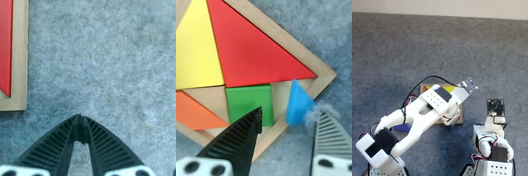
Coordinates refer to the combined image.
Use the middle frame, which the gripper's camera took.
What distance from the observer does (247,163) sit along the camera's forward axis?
0.322 feet

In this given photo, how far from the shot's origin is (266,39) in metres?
0.116

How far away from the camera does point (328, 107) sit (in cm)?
13.6

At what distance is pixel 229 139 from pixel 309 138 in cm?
8.2

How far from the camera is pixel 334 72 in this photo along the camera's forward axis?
0.404 feet

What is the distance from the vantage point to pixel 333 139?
89 mm

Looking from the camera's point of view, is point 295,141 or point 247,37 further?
point 295,141

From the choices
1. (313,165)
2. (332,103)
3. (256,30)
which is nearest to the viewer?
(313,165)

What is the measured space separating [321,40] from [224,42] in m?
0.070

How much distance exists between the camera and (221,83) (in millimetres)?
130

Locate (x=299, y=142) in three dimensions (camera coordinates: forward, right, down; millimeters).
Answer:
(151, 32, 50)

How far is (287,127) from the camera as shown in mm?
148

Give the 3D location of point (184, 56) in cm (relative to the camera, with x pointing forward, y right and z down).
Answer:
(12.6, -6.0, -2.3)

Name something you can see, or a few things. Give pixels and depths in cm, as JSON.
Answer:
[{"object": "square wooden tray", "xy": [325, 75], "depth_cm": 12.1}, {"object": "yellow triangle", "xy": [189, 55], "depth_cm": 12.5}, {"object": "orange parallelogram", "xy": [182, 110], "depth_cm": 14.2}, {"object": "green square", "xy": [248, 100], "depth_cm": 13.4}, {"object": "small blue triangle", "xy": [298, 102], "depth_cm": 11.2}, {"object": "red triangle", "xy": [251, 47], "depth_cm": 11.8}]

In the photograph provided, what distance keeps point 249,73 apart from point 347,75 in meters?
0.076

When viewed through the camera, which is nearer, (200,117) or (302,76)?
(302,76)

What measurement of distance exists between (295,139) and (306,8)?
0.109 m

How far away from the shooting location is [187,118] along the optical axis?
14.4cm
